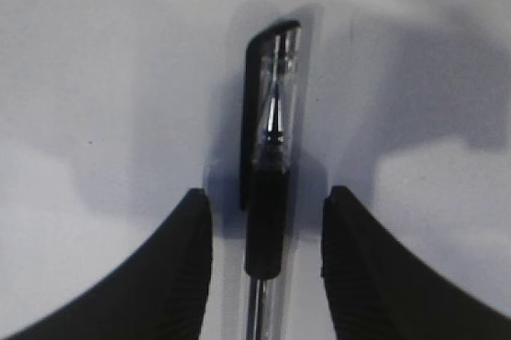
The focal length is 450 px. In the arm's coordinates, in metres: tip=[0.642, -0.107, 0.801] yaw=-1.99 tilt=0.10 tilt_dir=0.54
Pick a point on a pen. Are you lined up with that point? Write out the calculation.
Pen: at (271, 170)
Going straight down, the gripper lands at: (263, 200)
Error right in the image ≈ 0.002 m
Error up in the image ≈ 0.011 m
Image right, in the arm's axes = (cos(yaw), sin(yaw)) = (cos(-1.99), sin(-1.99)) = (-0.407, -0.913)
Image up, in the arm's axes = (-sin(yaw), cos(yaw)) = (0.913, -0.407)
Move = error right × image right + error up × image up = 0.002 × (-0.407, -0.913) + 0.011 × (0.913, -0.407) = (0.009, -0.006) m
New position = tip + move = (0.642, -0.107) + (0.009, -0.006) = (0.651, -0.113) m
Length of the move = √(0.009² + (-0.006)²) = 0.011 m
Lined up (within 0.02 m)? 0.011 < 0.02, so yes
